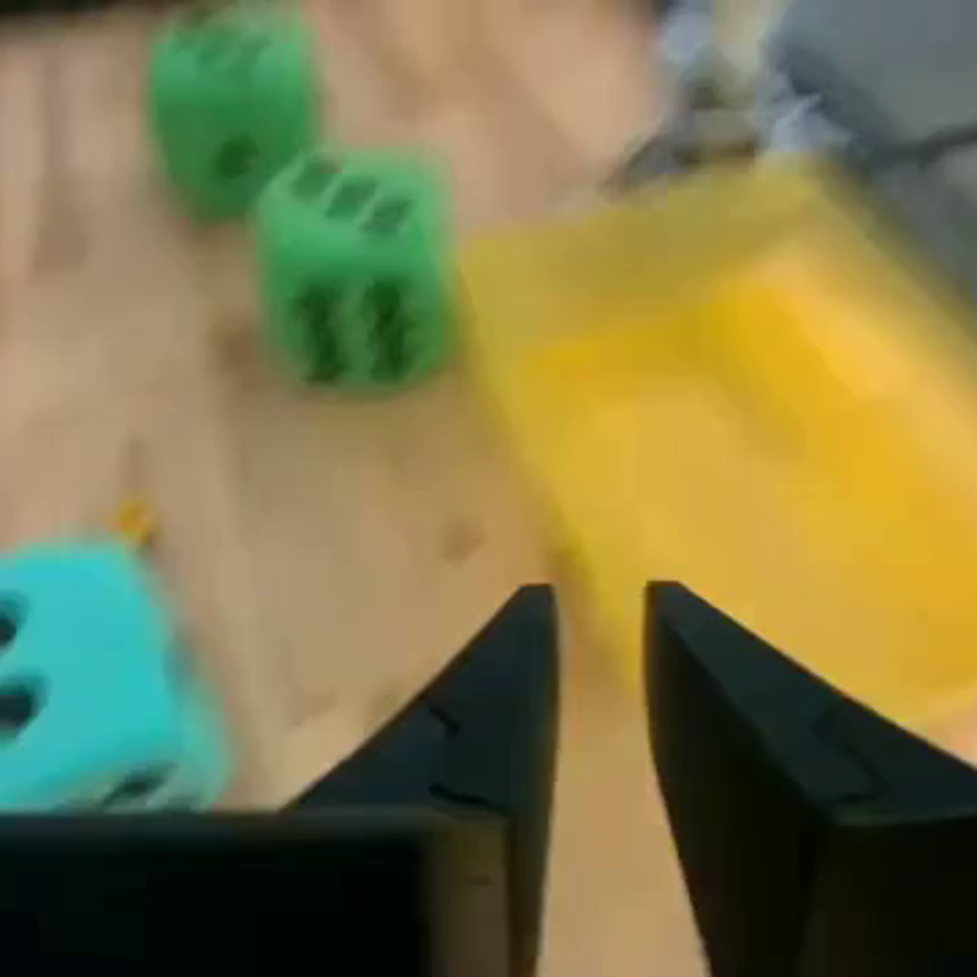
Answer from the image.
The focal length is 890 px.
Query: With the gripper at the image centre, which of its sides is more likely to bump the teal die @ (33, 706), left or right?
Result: Left
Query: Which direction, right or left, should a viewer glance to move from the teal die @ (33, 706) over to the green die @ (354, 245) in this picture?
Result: Right
